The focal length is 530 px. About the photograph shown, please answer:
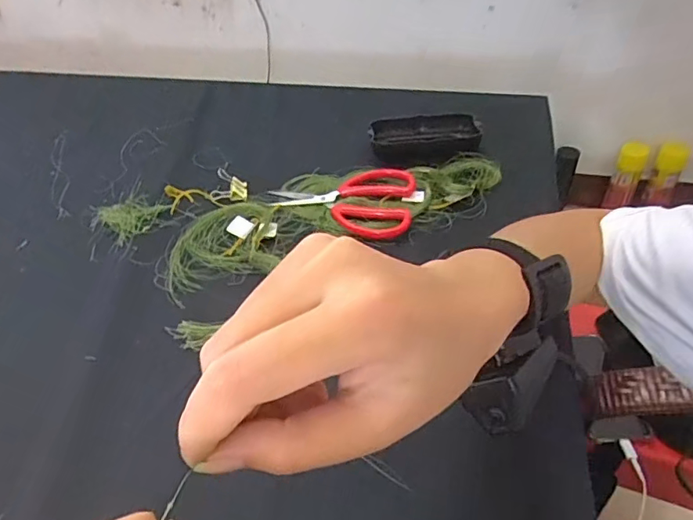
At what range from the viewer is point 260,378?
0.135 metres

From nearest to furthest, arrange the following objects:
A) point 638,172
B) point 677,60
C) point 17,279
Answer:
1. point 17,279
2. point 677,60
3. point 638,172

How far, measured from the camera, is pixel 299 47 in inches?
48.43

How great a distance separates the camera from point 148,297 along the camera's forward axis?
1.361ft

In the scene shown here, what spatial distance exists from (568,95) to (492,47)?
0.637 feet

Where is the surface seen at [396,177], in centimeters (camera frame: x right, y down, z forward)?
(4.7, -7.9, 50.4)

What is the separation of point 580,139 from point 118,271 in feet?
3.768

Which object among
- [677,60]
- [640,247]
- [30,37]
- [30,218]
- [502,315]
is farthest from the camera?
[30,37]

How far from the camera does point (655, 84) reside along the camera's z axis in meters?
1.217

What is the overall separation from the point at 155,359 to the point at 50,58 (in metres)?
1.492

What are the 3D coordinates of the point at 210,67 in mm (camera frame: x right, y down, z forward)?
(-363, -511, 1379)

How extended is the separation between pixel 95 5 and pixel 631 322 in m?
1.494

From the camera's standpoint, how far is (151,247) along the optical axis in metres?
0.456

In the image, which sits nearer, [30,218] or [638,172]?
[30,218]

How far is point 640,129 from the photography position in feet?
4.230

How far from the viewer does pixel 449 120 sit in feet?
1.759

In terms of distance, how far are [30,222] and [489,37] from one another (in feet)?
3.272

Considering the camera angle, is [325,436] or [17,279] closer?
[325,436]

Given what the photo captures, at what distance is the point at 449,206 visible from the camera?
1.553 ft

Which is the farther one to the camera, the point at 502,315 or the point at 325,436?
the point at 502,315

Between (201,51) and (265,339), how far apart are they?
4.517 feet

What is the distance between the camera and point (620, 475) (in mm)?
626

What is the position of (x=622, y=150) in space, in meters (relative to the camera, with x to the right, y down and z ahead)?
(0.639, -0.253, 1.254)
